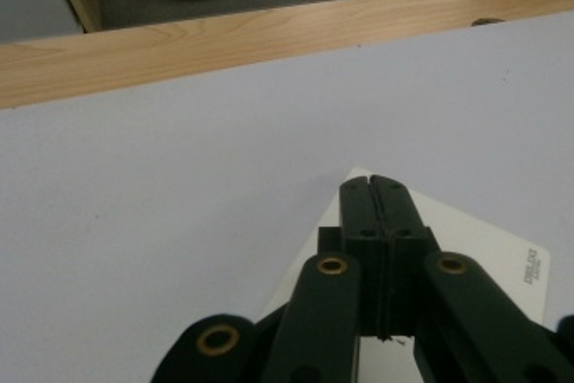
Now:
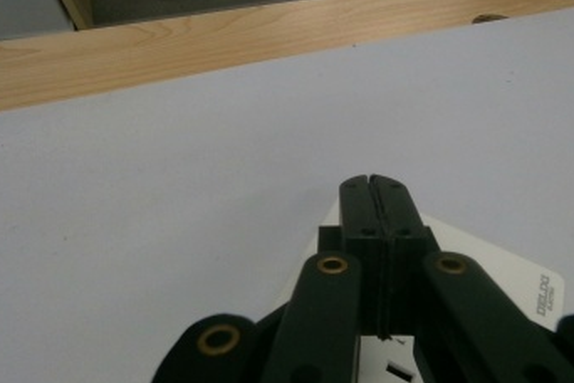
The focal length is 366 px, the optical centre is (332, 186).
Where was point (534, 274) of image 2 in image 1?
[522, 249]
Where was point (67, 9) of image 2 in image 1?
[78, 13]
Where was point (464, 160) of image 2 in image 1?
[461, 151]
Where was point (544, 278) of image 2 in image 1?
[532, 251]
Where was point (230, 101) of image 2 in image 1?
[244, 96]
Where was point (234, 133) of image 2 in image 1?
[248, 125]
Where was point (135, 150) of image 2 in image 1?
[157, 139]
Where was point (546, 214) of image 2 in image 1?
[537, 200]
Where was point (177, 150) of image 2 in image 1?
[195, 140]
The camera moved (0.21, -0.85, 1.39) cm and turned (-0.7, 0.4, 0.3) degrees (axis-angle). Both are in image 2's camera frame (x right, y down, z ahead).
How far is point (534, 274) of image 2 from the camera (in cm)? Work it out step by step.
Match in image 1: (522, 249)
Lens distortion: small
Corrected for the turn = (522, 249) rotated by (0.7, -0.4, -0.3) degrees = (519, 243)
Parallax in y = 243 - 274 = -31 px
Pixels from centre = 243 - 186 = 57 px
Depth = (focal length × move down - pixels from centre × move ahead) / parallax = (366 × (-0.85) - 57 × 1.39) / (-31) = (-311.1 - 79.23) / (-31) = -390.33 / (-31) = 12.6 cm
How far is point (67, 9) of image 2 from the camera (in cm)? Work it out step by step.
Match in image 1: (78, 13)
Lens distortion: small
Corrected for the turn = (78, 13) rotated by (0.7, -0.4, -0.3) degrees = (72, 8)
Parallax in x = 72 - 67 = 5 px, too small to triangulate
Depth by eye ≈ 106.6 cm
